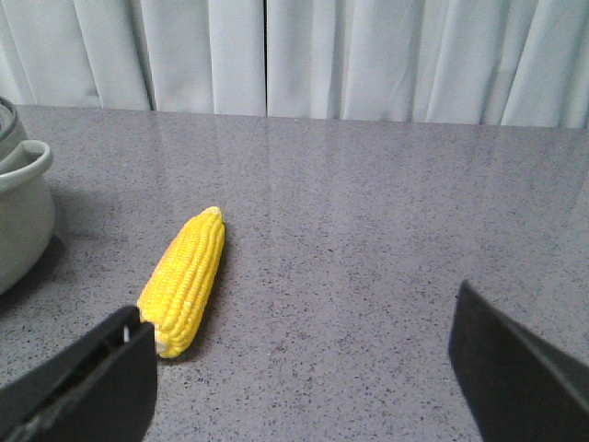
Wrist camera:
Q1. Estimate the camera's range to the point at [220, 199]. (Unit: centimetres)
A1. 54.6 centimetres

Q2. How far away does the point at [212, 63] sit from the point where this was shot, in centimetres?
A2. 73.6 centimetres

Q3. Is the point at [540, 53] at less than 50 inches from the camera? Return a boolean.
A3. true

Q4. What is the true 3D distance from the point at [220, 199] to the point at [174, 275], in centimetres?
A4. 19.8 centimetres

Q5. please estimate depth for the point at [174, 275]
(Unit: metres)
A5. 0.359 metres

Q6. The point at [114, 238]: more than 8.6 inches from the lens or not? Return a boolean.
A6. true

